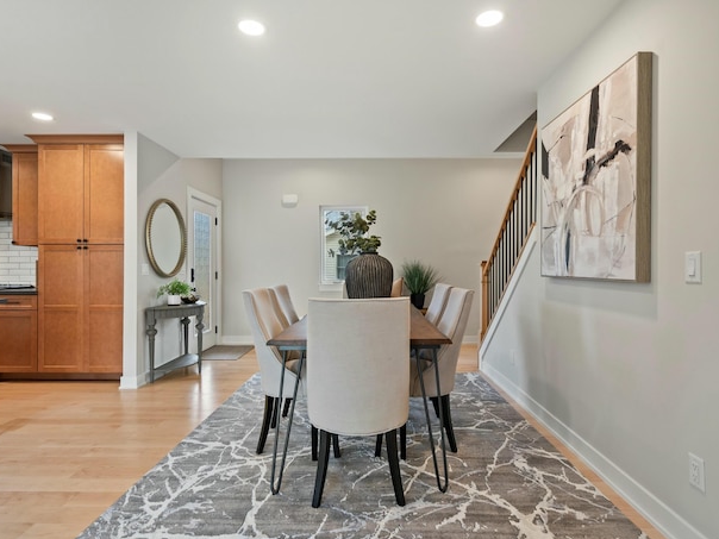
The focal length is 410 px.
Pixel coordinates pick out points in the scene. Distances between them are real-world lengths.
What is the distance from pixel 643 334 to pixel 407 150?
10.8 feet

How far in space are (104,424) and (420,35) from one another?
3386 millimetres

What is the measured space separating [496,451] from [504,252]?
2.20m

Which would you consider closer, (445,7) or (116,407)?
(445,7)

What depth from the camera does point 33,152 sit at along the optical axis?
14.4ft

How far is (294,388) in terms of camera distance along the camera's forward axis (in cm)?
234

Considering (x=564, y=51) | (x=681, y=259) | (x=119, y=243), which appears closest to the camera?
(x=681, y=259)

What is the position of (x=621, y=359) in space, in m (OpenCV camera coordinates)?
(1.30, 0.45, 1.99)

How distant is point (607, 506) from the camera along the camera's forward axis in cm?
187

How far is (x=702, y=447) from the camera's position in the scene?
4.93ft

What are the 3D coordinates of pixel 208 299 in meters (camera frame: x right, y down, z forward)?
(-2.15, 0.43, 5.86)

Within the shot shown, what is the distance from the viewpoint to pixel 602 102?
2075 millimetres

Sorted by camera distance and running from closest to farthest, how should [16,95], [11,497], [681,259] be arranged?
[681,259] → [11,497] → [16,95]

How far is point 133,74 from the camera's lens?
2791 millimetres

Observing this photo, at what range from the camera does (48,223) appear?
159 inches

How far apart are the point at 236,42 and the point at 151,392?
309 cm

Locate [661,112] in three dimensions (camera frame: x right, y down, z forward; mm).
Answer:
(1291, -671, 1741)

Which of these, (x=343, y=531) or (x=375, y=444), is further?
(x=375, y=444)

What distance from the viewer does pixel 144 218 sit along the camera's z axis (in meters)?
4.06

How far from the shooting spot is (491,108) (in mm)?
3384

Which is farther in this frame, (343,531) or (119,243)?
(119,243)

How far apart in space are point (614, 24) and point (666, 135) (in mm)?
766

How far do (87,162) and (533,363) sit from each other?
14.7 ft
